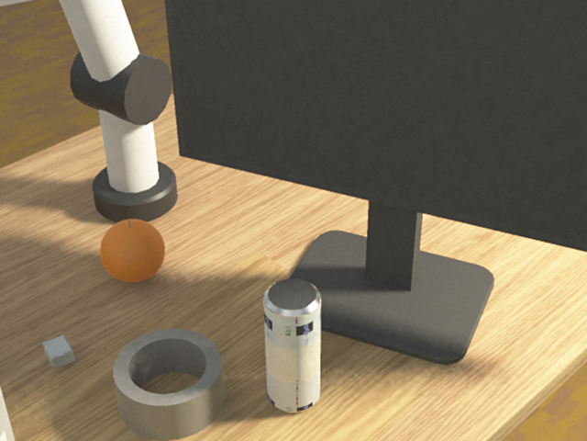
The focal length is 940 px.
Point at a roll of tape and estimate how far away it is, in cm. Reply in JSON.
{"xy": [171, 408], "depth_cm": 88.0}
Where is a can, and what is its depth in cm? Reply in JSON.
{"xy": [293, 344], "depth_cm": 87.3}
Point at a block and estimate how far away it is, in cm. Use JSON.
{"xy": [59, 352], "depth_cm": 98.1}
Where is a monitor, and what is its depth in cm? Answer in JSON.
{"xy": [395, 138], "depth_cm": 94.6}
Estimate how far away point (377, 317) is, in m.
1.029
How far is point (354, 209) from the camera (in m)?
1.211
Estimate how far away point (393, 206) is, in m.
0.995
